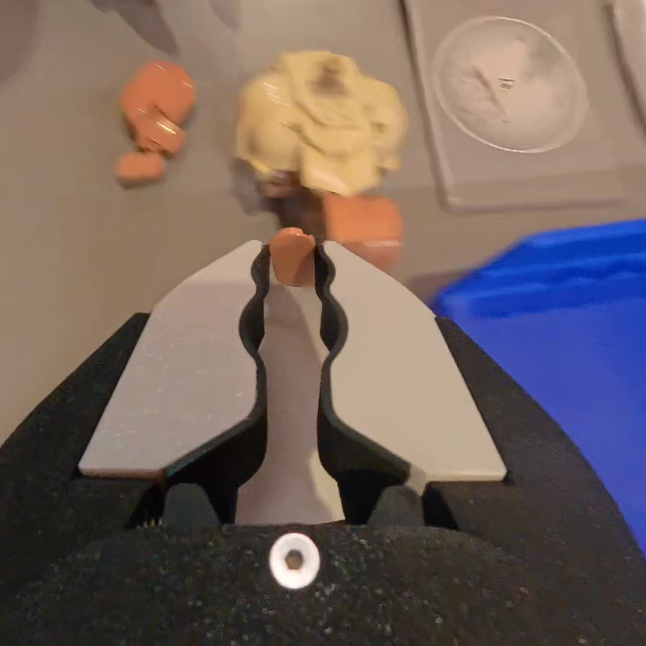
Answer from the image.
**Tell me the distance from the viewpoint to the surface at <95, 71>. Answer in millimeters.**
245 millimeters

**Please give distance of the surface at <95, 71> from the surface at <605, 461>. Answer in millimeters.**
388 millimeters

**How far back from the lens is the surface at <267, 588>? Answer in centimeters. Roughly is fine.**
5 centimeters

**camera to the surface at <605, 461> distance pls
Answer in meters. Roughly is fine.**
0.25 meters

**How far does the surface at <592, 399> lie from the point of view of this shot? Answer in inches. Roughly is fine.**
10 inches

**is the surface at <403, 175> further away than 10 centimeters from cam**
yes

